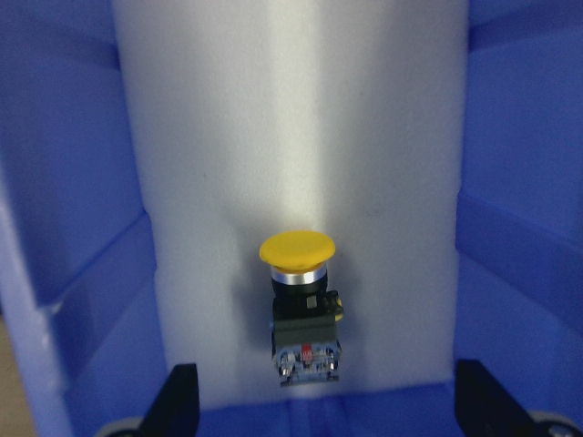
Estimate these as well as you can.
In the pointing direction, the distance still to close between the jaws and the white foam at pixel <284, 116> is 0.071 metres.
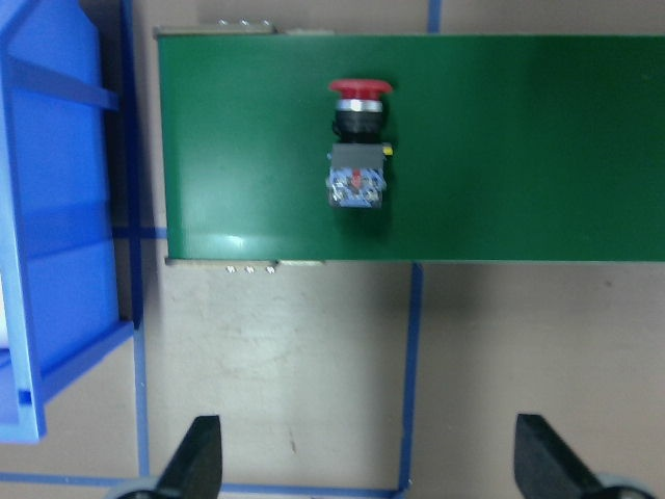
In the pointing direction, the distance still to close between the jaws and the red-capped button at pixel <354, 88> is 0.169 metres.
